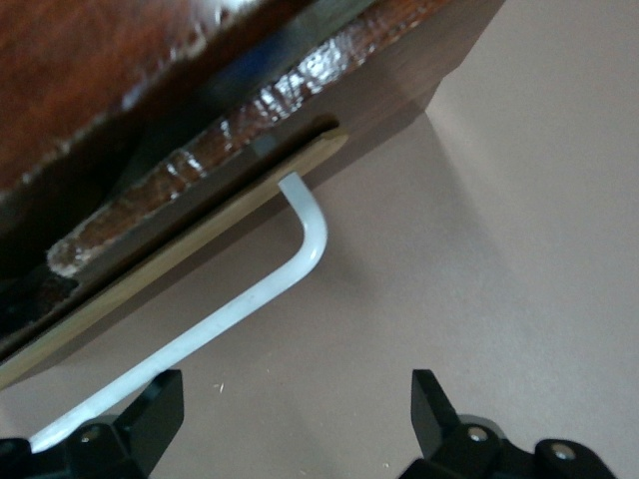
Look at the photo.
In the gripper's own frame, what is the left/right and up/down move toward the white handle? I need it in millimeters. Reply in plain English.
Correction is 79 mm left and 0 mm down.

